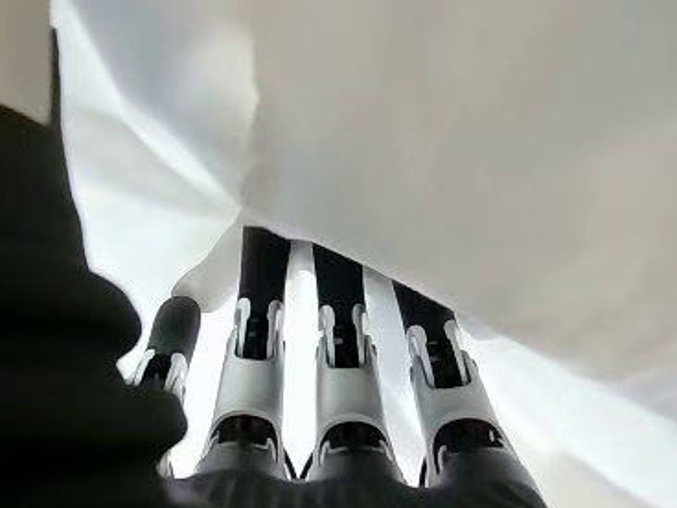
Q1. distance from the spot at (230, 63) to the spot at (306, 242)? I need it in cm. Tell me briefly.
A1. The distance from the spot at (230, 63) to the spot at (306, 242) is 4.3 centimetres.

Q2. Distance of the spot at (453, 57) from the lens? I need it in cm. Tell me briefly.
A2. The range from the camera to the spot at (453, 57) is 11.6 centimetres.

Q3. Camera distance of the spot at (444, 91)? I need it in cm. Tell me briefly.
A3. Along the camera's viewing axis, the spot at (444, 91) is 11.9 centimetres out.

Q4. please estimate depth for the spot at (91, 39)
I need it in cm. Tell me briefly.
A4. Seen from the camera, the spot at (91, 39) lies at a depth of 12.2 centimetres.

